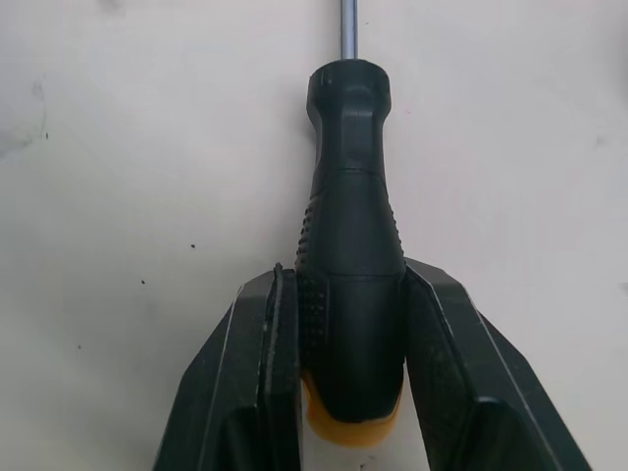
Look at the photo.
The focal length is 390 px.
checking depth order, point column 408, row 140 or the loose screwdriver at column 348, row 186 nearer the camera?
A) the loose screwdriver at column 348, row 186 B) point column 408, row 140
A

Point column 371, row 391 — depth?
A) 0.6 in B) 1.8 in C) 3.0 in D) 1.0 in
C

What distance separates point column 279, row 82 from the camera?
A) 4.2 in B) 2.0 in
A

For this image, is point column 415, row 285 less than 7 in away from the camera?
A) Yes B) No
A

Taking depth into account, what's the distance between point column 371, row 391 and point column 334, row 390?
0.3 in.

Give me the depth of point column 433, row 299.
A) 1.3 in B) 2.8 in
B

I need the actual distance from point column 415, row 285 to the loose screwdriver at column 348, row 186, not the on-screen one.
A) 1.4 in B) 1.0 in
B

